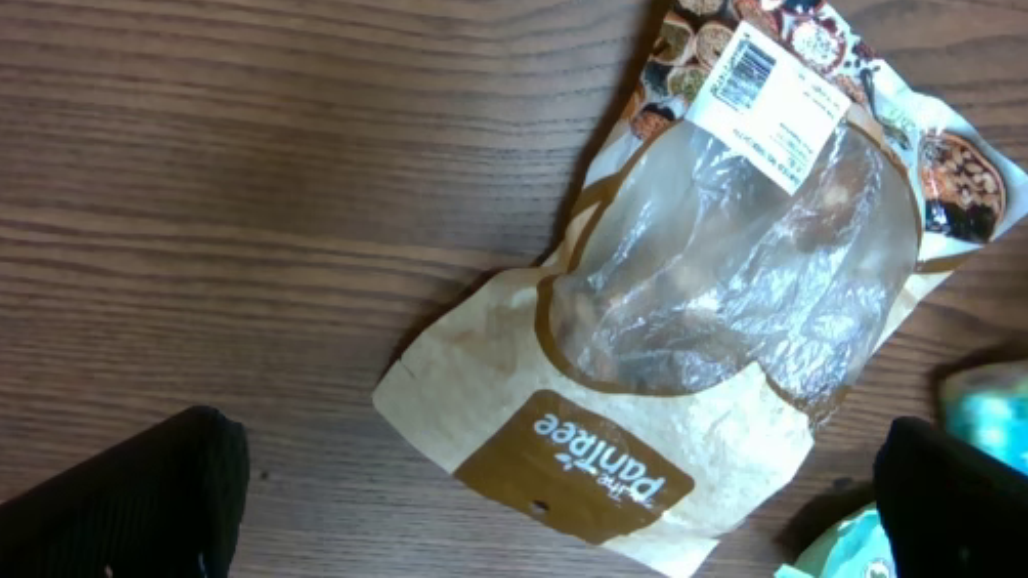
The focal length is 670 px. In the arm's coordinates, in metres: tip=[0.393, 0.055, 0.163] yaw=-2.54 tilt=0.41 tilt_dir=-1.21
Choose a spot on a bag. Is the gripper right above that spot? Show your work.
Bag: at (619, 390)
Spot straight below the gripper: (510, 274)
Offset right in the image: about 0.034 m
Offset up in the image: about -0.033 m
Image right, in the arm's axes = (cos(yaw), sin(yaw)) = (cos(-2.54), sin(-2.54)) = (-0.824, -0.566)
Image up, in the arm's axes = (-sin(yaw), cos(yaw)) = (0.566, -0.824)
Move = offset right * image right + offset up * image up = 0.034 * (-0.824, -0.566) + (-0.033) * (0.566, -0.824) = (-0.047, 0.008) m
Goal = tip + move = (0.393, 0.055) + (-0.047, 0.008) = (0.346, 0.063) m
Length of the move = sqrt((-0.047)^2 + 0.008^2) = 0.048 m
Lined up (within 0.02 m)? 0.048 >= 0.02, so no
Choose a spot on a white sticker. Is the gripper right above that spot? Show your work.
White sticker: at (768, 107)
Spot straight below the gripper: (510, 274)
Offset right in the image: about 0.082 m
Offset up in the image: about 0.060 m
Image right, in the arm's axes = (cos(yaw), sin(yaw)) = (cos(-2.54), sin(-2.54)) = (-0.824, -0.566)
Image up, in the arm's axes = (-sin(yaw), cos(yaw)) = (0.566, -0.824)
Move = offset right * image right + offset up * image up = 0.082 * (-0.824, -0.566) + 0.060 * (0.566, -0.824) = (-0.034, -0.096) m
Goal = tip + move = (0.393, 0.055) + (-0.034, -0.096) = (0.359, -0.041) m
Length of the move = sqrt((-0.034)^2 + (-0.096)^2) = 0.102 m
Lined up (within 0.02 m)? 0.102 >= 0.02, so no
